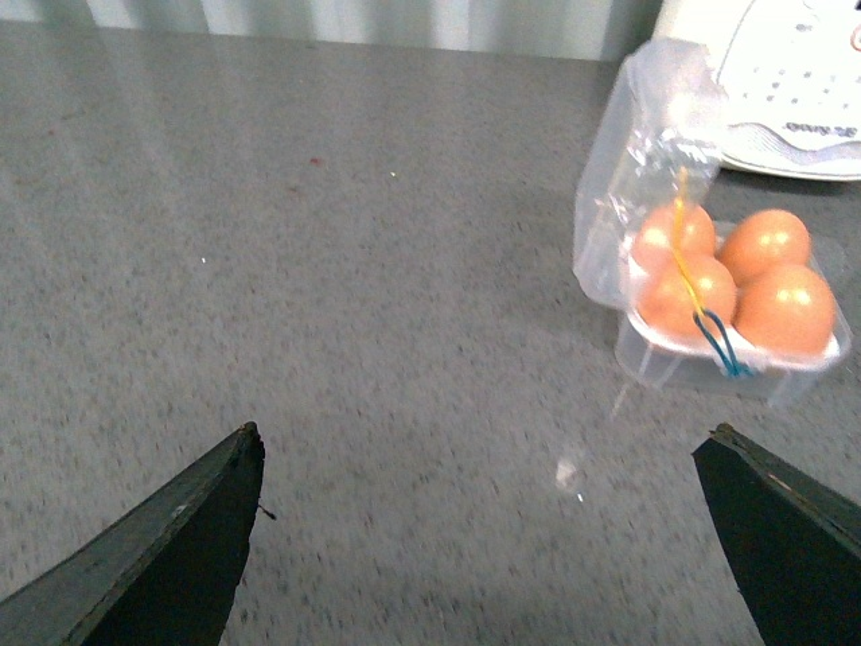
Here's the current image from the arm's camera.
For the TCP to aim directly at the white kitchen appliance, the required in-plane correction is twenty-two centimetres to the right and five centimetres up.
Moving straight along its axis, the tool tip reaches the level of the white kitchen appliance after thirty centimetres.
